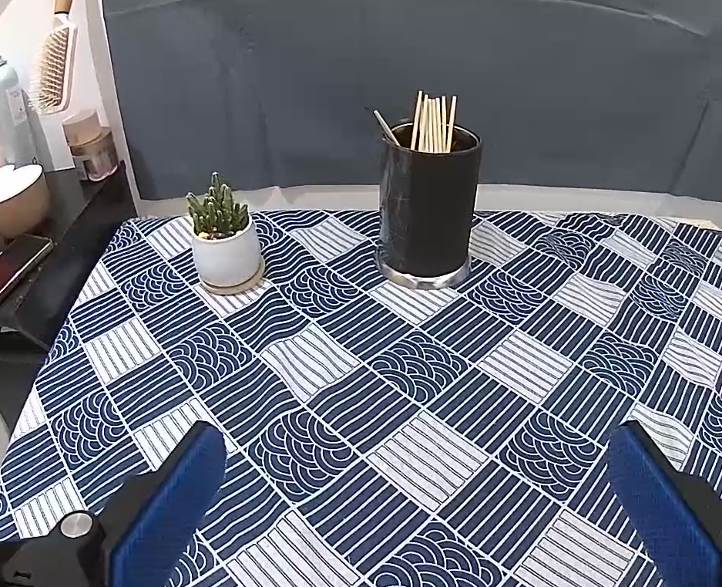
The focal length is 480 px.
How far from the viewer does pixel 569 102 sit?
62.7cm

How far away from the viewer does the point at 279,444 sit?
1.266 feet

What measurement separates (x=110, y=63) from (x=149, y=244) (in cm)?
28.5

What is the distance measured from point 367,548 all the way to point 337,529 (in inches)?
1.08

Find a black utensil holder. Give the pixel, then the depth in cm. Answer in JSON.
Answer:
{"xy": [428, 210], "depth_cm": 48.7}

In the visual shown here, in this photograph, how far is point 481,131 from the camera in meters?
0.664

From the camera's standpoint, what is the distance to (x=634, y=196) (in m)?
0.730

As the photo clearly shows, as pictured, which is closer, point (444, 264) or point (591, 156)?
point (444, 264)

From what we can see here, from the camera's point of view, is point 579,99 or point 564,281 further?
point 579,99

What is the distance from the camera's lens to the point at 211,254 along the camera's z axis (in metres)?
0.497

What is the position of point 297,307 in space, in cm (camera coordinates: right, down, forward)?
(-7.1, 1.5, 52.0)

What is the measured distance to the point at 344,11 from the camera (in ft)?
1.791

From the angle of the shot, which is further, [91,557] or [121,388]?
[121,388]

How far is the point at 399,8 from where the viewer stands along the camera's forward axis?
54.3 centimetres

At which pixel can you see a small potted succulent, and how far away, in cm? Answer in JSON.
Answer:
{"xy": [221, 242], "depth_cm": 49.0}

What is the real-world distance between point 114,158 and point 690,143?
37.75 inches

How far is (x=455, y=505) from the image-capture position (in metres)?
0.340

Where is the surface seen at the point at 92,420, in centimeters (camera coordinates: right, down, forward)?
(-26.5, 12.1, 39.8)

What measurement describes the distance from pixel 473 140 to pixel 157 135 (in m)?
0.474
